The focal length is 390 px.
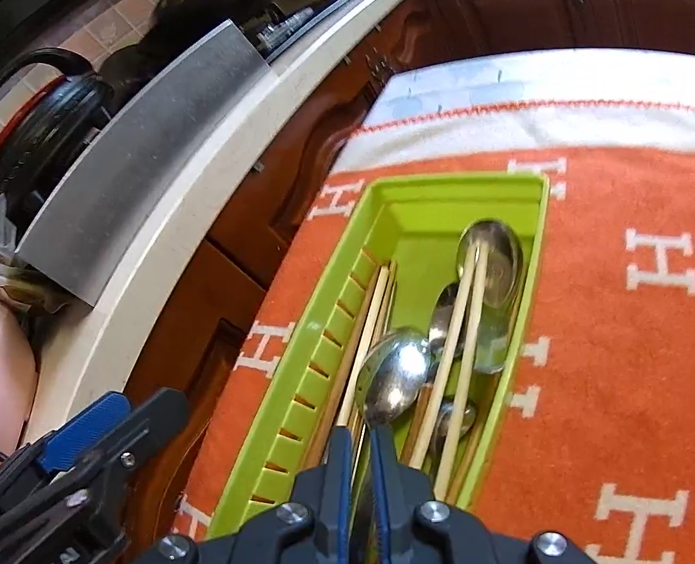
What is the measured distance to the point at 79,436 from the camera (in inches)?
5.53

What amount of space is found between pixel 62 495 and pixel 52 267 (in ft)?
0.794

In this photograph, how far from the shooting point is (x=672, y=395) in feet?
0.419

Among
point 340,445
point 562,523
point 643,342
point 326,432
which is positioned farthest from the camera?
point 326,432

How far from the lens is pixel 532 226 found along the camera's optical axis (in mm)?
209

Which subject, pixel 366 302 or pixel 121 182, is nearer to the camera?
pixel 366 302

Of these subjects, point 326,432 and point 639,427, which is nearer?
point 639,427

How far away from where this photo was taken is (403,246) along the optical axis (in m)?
0.267

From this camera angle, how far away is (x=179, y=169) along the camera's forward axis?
344 mm

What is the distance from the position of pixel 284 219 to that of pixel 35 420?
0.336m

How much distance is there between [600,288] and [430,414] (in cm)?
11.9

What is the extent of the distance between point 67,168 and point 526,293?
47.9cm

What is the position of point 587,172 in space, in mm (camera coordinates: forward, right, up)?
(227, 168, 85)

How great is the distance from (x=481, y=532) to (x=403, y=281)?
0.635 ft

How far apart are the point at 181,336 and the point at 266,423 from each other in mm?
170

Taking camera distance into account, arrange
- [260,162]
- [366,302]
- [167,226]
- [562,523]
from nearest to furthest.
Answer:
1. [562,523]
2. [366,302]
3. [167,226]
4. [260,162]

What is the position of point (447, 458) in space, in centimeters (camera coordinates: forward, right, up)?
(15.4, 4.5, -7.8)

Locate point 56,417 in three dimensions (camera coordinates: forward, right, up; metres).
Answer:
(0.221, -0.229, -0.095)

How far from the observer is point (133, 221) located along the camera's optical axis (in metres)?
0.307

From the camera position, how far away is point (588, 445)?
0.139 meters

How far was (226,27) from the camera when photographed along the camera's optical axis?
1.203 ft

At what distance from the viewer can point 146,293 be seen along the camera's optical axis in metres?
0.269

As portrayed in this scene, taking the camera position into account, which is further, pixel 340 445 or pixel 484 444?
pixel 484 444
